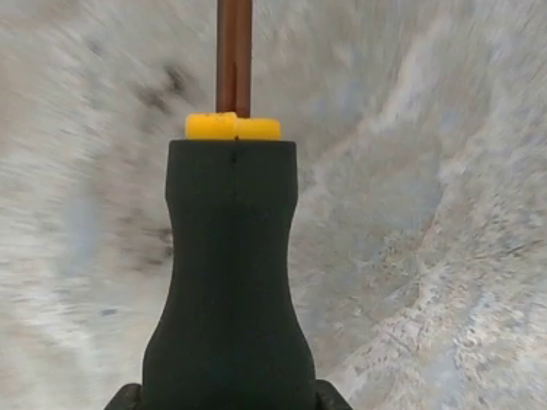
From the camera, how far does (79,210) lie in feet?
0.41

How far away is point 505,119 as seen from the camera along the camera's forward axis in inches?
4.71

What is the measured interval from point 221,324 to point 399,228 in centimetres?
6.1

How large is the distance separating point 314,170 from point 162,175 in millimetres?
33

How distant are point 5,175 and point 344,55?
8.0 centimetres

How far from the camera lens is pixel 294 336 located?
0.252 feet

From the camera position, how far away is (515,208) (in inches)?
4.79

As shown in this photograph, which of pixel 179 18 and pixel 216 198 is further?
pixel 179 18

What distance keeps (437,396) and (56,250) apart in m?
0.09

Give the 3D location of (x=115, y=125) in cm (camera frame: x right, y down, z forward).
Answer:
(-3.5, -1.7, 12.2)

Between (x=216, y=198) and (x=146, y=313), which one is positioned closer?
(x=216, y=198)

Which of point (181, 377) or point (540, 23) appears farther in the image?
point (540, 23)

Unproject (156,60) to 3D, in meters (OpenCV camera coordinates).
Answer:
(-0.025, -0.031, 0.120)

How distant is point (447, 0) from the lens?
0.384 feet

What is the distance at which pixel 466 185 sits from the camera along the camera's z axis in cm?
12.2

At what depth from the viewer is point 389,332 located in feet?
0.41

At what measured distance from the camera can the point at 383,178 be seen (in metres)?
0.12

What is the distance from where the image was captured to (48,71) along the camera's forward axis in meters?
0.12

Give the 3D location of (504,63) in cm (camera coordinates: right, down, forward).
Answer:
(4.6, -2.8, 11.8)

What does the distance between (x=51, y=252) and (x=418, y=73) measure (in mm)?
89
